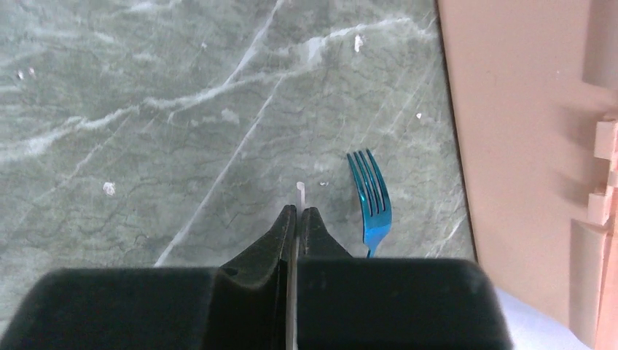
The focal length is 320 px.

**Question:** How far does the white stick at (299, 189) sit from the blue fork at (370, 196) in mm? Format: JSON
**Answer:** {"estimate_mm": 44}

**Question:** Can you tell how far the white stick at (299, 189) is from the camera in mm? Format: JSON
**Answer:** {"estimate_mm": 171}

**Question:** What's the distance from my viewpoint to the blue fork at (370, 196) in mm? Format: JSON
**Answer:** {"estimate_mm": 186}

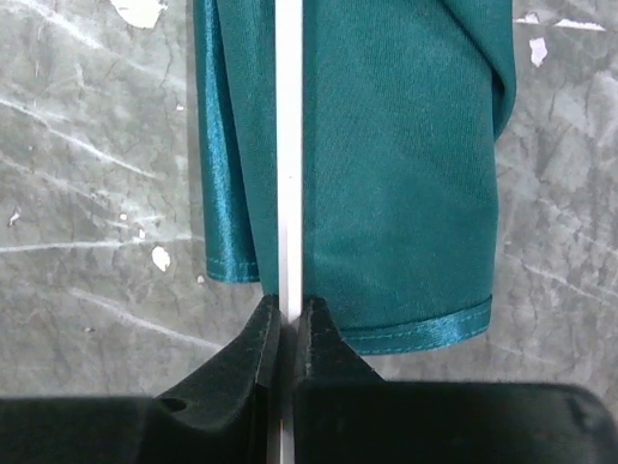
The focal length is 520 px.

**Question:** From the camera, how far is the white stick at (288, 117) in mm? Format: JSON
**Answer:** {"estimate_mm": 142}

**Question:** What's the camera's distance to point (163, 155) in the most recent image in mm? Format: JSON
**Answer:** {"estimate_mm": 165}

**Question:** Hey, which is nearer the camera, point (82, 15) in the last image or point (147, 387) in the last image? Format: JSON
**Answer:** {"estimate": "point (82, 15) in the last image"}

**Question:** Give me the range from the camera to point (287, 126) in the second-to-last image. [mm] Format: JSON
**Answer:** {"estimate_mm": 159}

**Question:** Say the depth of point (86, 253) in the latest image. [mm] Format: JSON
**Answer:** {"estimate_mm": 173}

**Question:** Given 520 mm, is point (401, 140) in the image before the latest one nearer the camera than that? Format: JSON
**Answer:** {"estimate": true}

